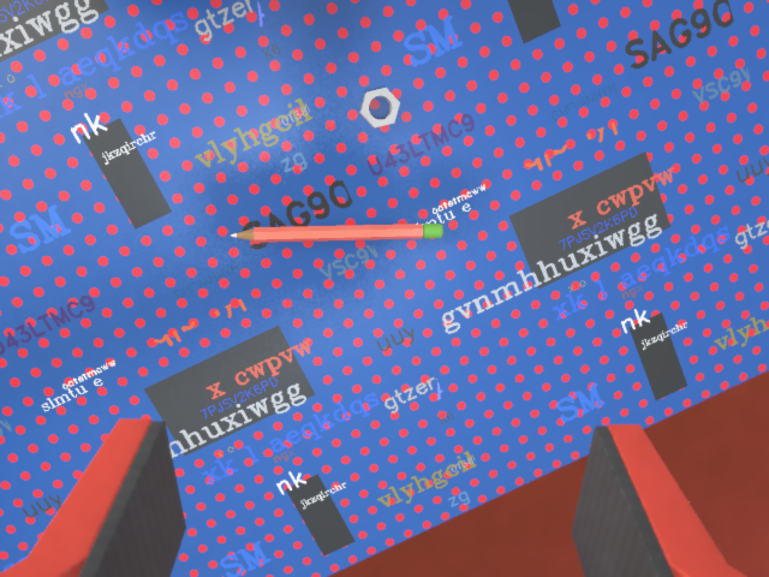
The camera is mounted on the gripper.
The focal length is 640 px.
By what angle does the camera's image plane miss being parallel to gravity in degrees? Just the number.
75
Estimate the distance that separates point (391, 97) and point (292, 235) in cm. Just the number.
7.8
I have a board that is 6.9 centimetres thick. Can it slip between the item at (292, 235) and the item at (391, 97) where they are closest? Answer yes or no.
No.
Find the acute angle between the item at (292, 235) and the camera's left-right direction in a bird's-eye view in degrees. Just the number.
0
